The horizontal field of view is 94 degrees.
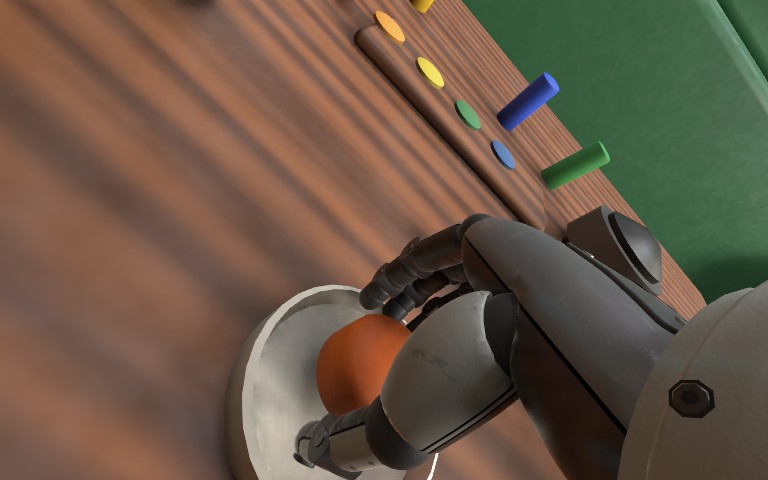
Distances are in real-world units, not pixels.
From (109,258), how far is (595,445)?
0.158 meters

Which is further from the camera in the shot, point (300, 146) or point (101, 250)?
point (300, 146)

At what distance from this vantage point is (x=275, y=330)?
15.4cm

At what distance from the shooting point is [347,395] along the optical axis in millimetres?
129

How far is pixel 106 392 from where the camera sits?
11.6 cm

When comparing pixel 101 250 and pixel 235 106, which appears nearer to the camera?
pixel 101 250

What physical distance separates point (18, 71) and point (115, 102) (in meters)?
0.032

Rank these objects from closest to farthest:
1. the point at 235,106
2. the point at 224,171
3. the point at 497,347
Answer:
1. the point at 497,347
2. the point at 224,171
3. the point at 235,106

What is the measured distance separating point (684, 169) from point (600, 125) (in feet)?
1.140

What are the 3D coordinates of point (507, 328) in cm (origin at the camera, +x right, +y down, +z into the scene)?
(2.5, 1.8, 7.2)

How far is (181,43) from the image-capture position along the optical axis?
21.0 centimetres

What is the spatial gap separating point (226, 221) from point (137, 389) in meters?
0.079

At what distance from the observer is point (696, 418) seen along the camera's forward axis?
0.036 meters

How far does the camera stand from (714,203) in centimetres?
135.1

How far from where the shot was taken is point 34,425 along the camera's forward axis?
0.335 ft

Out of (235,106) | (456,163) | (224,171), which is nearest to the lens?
(224,171)

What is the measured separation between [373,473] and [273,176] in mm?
158

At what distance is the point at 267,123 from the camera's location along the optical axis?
22.5 cm

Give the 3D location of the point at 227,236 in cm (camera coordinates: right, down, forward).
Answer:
(-7.4, -0.2, 17.0)

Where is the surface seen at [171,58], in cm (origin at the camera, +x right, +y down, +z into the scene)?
(-11.8, -10.1, 20.0)

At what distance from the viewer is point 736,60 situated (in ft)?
3.617

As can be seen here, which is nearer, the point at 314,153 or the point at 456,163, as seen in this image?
the point at 314,153

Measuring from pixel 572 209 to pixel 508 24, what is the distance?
930mm
